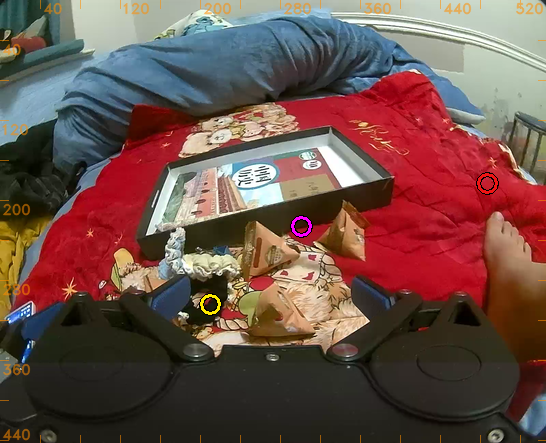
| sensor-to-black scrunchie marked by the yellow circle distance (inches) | 8.7 |
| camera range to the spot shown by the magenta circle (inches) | 11.6 |
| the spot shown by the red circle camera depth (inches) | 11.5 |
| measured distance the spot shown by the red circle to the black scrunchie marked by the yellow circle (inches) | 16.7 |
